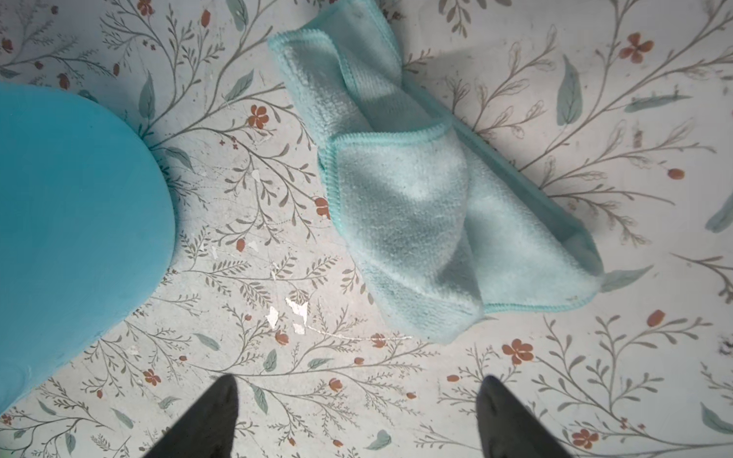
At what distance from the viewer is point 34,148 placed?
0.161 meters

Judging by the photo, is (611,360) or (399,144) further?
(611,360)

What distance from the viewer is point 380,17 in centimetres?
17.8

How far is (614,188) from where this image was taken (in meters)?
0.194

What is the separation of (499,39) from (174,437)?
0.707 ft

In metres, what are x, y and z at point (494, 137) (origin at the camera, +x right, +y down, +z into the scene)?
(0.078, -0.053, 0.199)

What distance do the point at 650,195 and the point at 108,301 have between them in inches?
13.05

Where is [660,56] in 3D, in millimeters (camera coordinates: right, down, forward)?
(156, -86, 171)

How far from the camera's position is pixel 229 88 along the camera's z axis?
0.732 feet

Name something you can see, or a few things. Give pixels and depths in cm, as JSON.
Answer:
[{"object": "blue bucket", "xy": [33, 224], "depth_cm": 15.3}, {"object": "cloth", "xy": [413, 204], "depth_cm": 16.6}]

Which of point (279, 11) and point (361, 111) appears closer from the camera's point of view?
point (361, 111)

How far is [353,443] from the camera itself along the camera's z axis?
29.1cm

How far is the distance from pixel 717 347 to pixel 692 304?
0.031 m

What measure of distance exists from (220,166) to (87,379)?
27.8cm

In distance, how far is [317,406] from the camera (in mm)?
287

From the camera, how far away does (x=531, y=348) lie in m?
0.233

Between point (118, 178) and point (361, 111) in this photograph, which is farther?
point (118, 178)

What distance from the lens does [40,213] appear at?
156 mm
